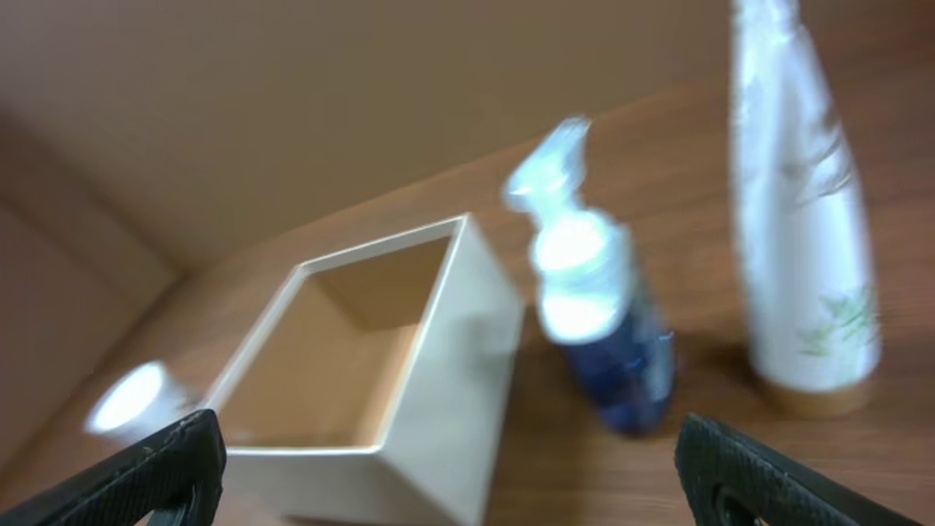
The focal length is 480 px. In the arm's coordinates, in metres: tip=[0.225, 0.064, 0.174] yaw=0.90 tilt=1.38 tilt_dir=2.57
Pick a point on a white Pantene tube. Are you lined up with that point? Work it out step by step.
White Pantene tube: pixel (804, 247)
Where the gripper would land if lowered vertically: below the image
Offset right in the image ≈ 0.106 m
Offset up in the image ≈ 0.092 m
Image right, in the arm's axes = (cos(yaw), sin(yaw)) = (cos(0.90), sin(0.90)) = (0.622, 0.783)
Image up, in the arm's axes = (-sin(yaw), cos(yaw)) = (-0.783, 0.622)
Move = offset right · image right + offset up · image up = 0.106 · (0.622, 0.783) + 0.092 · (-0.783, 0.622) = (-0.006, 0.140) m
New position = tip + move = (0.225, 0.064) + (-0.006, 0.140) = (0.219, 0.204) m
Distance to move = √((-0.006)² + 0.140²) = 0.140 m
Lined up (within 0.02 m)? 0.140 ≥ 0.02, so no
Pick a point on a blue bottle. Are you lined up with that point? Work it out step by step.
Blue bottle: pixel (599, 316)
Where the gripper would land if lowered vertically: below the image
Offset right in the image ≈ 0.024 m
Offset up in the image ≈ 0.106 m
Image right, in the arm's axes = (cos(yaw), sin(yaw)) = (cos(0.90), sin(0.90)) = (0.622, 0.783)
Image up, in the arm's axes = (-sin(yaw), cos(yaw)) = (-0.783, 0.622)
Move = offset right · image right + offset up · image up = 0.024 · (0.622, 0.783) + 0.106 · (-0.783, 0.622) = (-0.068, 0.085) m
New position = tip + move = (0.225, 0.064) + (-0.068, 0.085) = (0.157, 0.149) m
Distance to move = √((-0.068)² + 0.085²) = 0.109 m
Lined up (within 0.02 m)? 0.109 ≥ 0.02, so no
